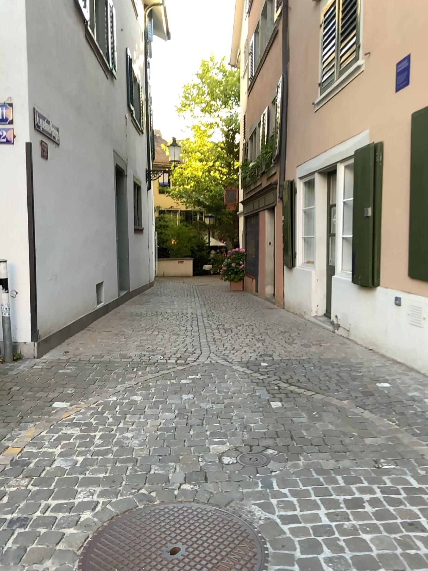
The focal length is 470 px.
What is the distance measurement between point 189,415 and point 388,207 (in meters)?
2.99

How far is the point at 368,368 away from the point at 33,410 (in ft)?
9.64

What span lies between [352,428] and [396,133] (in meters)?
3.02

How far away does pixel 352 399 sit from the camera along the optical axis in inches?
142

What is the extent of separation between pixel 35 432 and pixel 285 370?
232 cm

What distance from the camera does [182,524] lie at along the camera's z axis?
2.03 metres

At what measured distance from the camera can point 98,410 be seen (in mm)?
3385

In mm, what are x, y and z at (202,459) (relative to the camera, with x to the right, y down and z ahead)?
(-57, 1000, 2633)

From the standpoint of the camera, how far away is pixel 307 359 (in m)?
4.85

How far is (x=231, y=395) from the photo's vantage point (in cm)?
376

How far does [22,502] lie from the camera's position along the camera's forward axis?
219cm

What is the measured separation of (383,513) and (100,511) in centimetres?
126

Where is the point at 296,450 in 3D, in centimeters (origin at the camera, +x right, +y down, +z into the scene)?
(48, 99, 274)

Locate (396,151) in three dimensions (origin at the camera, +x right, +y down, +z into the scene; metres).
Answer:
(1.80, -1.25, 4.65)

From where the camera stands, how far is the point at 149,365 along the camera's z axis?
465 cm

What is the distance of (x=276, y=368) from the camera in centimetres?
453

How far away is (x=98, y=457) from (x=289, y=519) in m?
1.14

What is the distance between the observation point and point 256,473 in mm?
2475
